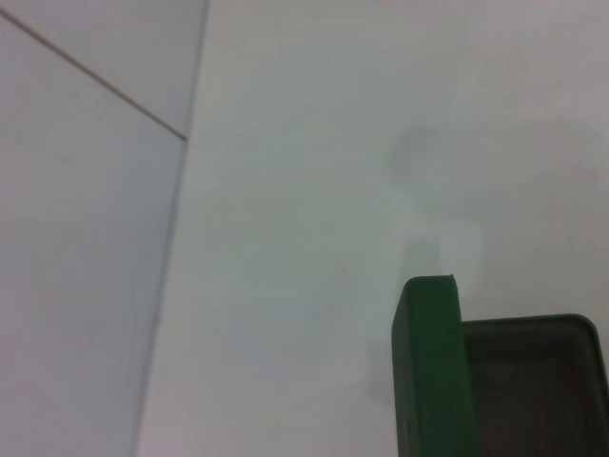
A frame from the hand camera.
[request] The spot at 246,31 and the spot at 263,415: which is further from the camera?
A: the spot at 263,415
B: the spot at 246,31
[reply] B: the spot at 246,31
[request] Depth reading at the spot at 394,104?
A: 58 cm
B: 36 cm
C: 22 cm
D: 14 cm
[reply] B: 36 cm
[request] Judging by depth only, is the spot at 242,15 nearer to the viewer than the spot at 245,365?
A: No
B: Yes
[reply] A: No
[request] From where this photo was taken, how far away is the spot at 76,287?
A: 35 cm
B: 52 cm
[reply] A: 35 cm
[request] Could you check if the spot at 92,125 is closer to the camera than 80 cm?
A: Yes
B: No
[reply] A: Yes
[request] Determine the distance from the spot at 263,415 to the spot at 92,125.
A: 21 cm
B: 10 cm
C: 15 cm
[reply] A: 21 cm
